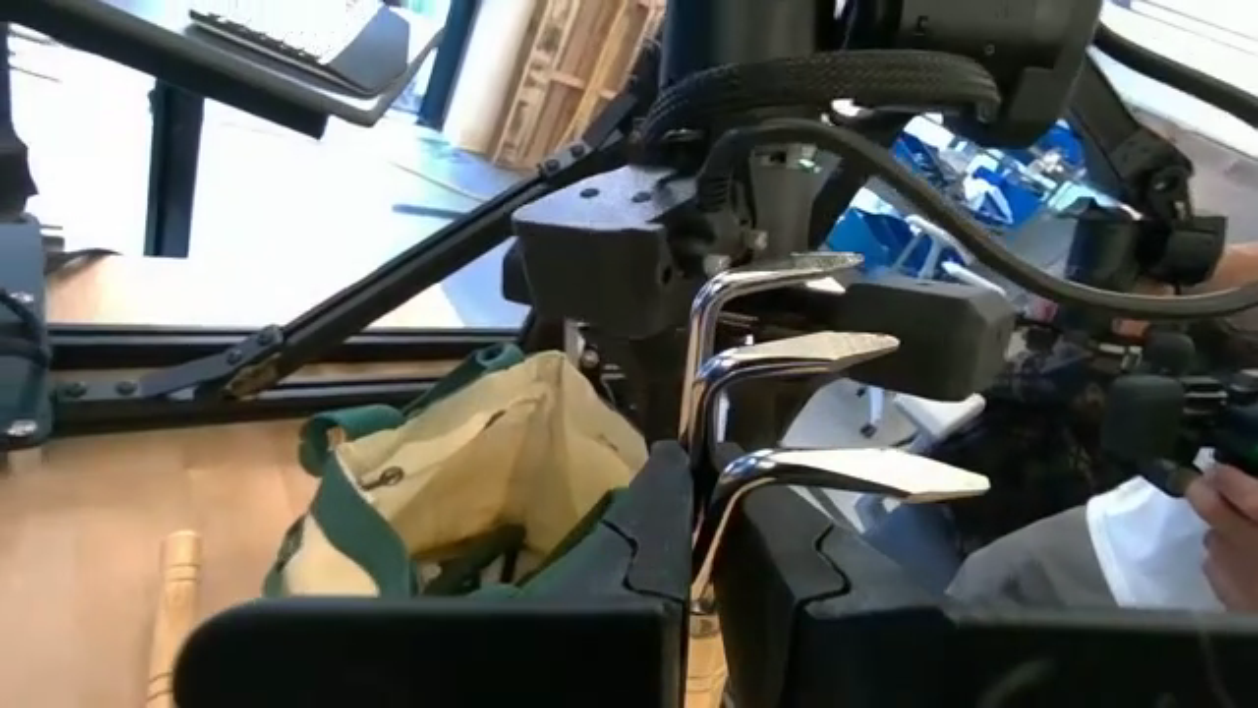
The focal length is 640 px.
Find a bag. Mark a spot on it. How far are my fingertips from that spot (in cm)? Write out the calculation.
Where the fingertips would meet: at (693, 471), depth ≈ 11.0 cm
Bag: at (468, 480), depth ≈ 35.6 cm
Ahead = object depth − fingertip depth = 35.6 − 11.0 = 24.6 cm
Right of the fingertips ≈ -10.3 cm
Down from the fingertips ≈ 4.8 cm
Total distance = √(ahead² + right² + down²) = √(24.6² + (-10.3)² + 4.8²) = 27.1 cm
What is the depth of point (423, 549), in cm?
36.3
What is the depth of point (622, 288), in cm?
16.8
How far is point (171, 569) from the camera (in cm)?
30.4
